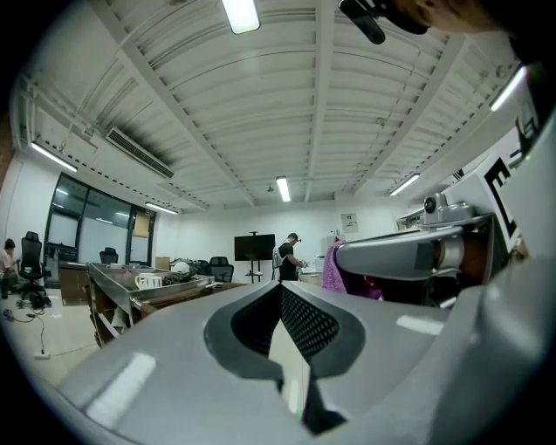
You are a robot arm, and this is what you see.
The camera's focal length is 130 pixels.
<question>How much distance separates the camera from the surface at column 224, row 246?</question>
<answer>389.1 centimetres</answer>
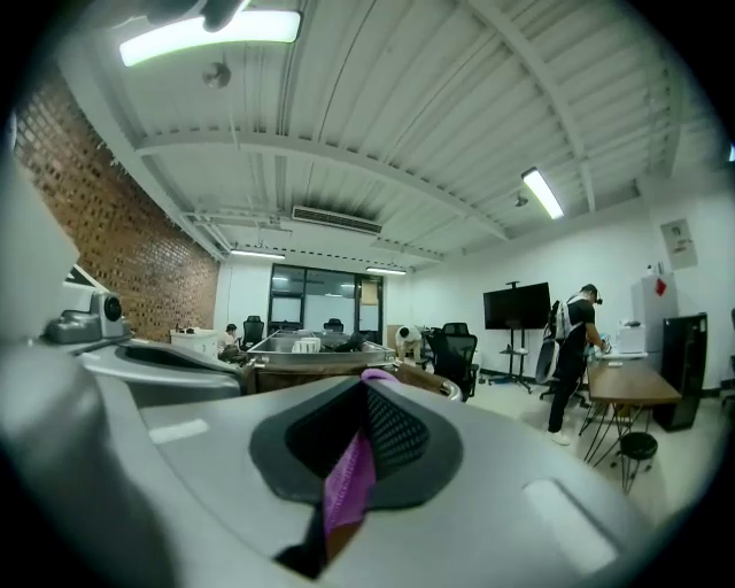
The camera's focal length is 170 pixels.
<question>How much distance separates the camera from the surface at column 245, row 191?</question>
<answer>209.6 centimetres</answer>
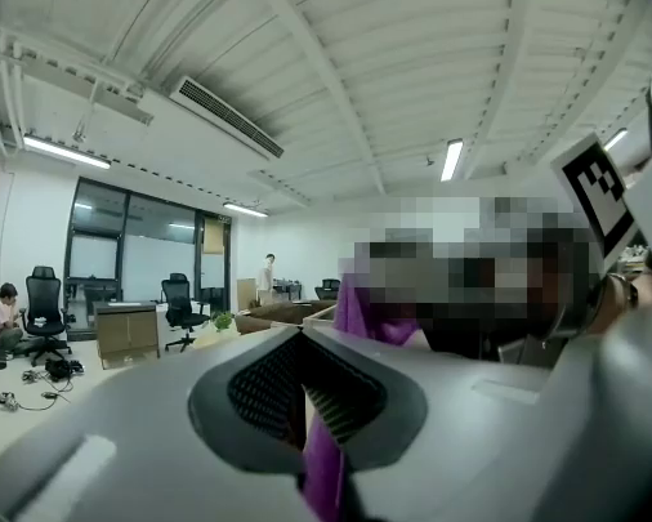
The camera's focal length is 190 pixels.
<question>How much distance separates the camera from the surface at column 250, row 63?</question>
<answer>108.7 centimetres</answer>
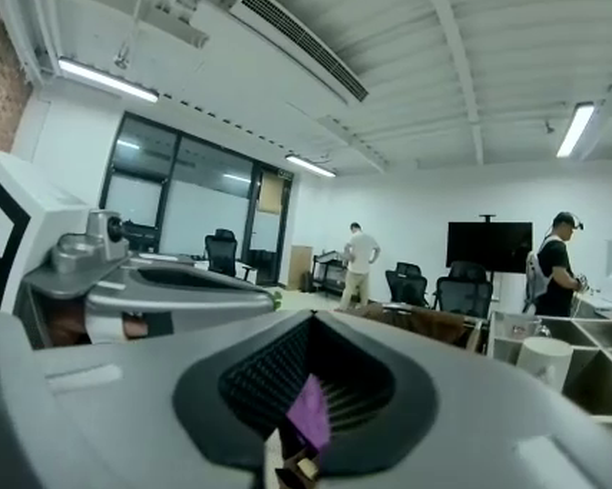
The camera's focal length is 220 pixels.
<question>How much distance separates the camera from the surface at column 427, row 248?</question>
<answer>338.0 centimetres</answer>
